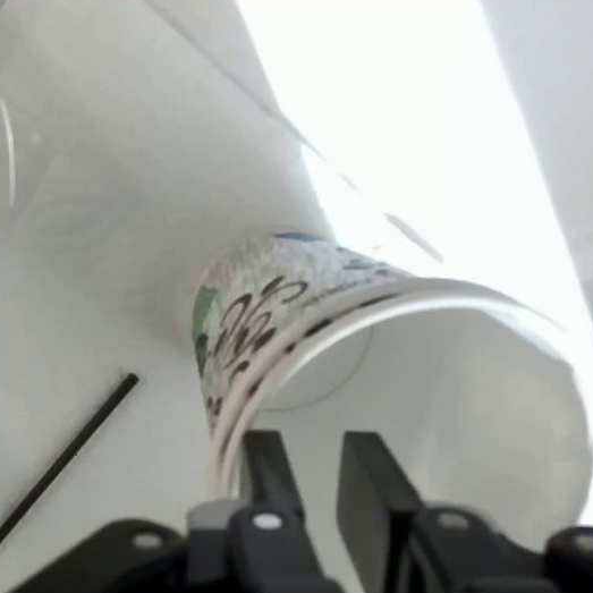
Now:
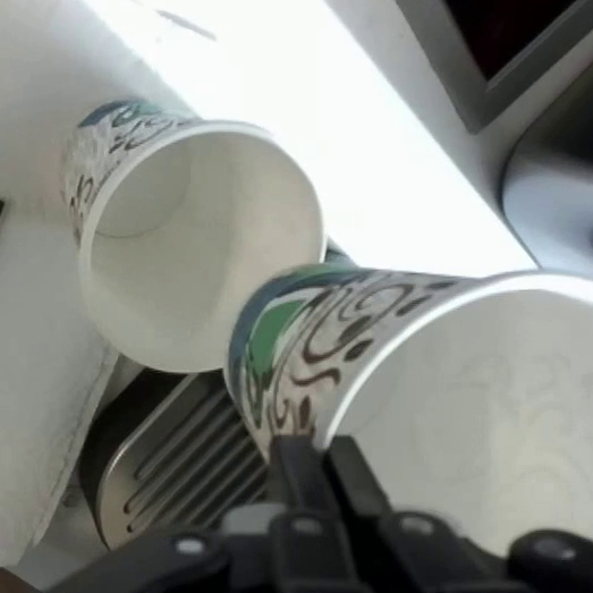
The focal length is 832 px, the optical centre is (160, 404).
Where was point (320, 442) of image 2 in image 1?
moved
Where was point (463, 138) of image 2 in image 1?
out of view
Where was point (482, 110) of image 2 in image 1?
out of view
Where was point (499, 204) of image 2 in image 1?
out of view
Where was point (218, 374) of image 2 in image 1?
out of view
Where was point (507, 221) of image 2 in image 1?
out of view
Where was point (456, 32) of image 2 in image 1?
out of view
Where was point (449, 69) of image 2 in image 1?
out of view
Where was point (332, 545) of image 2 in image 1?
on the gripper
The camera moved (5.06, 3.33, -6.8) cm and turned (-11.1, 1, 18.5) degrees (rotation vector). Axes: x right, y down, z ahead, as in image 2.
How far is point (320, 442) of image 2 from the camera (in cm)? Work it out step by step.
In image 1: it moved, so can't triangulate
Depth ≈ 16.2 cm
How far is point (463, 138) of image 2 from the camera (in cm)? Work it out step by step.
In image 1: out of view, so can't triangulate
Depth ≈ 41.7 cm
